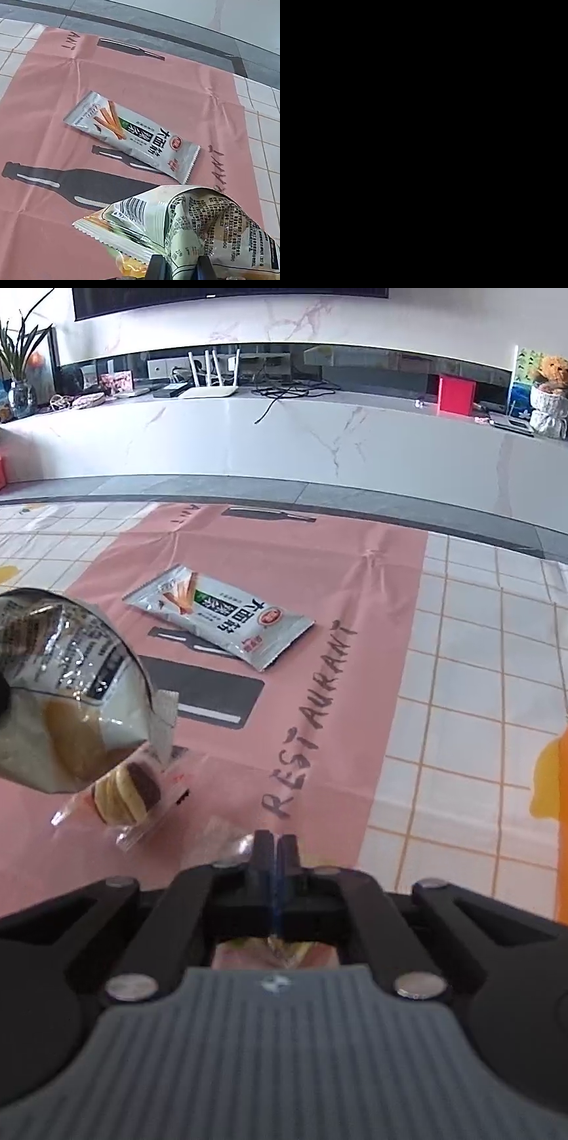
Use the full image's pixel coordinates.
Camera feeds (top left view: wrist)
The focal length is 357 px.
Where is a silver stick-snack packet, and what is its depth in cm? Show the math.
Position in the image: (135, 138)
Edge pixels: (76, 105), (194, 166)
Size in pixels = sqrt((194 - 76)^2 + (166 - 105)^2) = 133 px
True size ≈ 14.2 cm
Depth = focal length * true size / size in pixels = 357 * 14.2 / 133 = 38.1 cm
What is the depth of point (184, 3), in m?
1.533
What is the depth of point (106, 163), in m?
0.337
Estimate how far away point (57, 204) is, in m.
0.288
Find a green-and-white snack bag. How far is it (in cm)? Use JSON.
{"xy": [207, 224], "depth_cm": 15.3}
